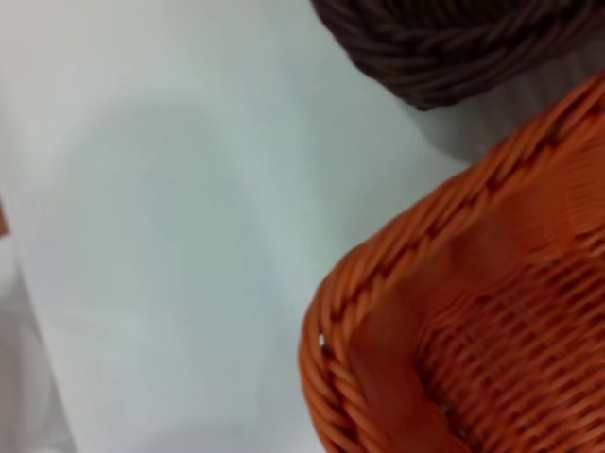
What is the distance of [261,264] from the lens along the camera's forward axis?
0.821ft

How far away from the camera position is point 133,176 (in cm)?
26.0

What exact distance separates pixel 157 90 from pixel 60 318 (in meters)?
0.112

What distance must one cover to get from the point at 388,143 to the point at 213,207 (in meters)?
0.082

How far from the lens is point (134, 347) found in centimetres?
25.4

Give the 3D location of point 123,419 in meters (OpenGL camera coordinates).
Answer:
(-0.081, -0.084, -0.253)

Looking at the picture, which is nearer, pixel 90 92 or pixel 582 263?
pixel 582 263

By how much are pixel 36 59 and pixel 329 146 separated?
0.472 ft

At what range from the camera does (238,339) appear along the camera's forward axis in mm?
248

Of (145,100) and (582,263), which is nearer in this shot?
(582,263)

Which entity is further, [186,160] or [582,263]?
[186,160]

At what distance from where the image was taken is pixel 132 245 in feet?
0.847

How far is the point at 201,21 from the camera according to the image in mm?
260

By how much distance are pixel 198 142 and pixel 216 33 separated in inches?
1.97

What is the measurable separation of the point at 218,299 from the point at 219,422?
0.171 feet

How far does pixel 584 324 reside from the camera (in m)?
0.203

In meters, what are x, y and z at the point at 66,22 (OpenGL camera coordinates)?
(-0.113, 0.096, -0.269)

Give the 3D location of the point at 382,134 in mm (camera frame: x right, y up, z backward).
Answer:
(32, 40, -247)

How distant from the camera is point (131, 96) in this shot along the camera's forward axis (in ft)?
0.861

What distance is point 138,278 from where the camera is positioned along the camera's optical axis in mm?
256

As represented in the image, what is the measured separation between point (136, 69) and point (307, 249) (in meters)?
0.114
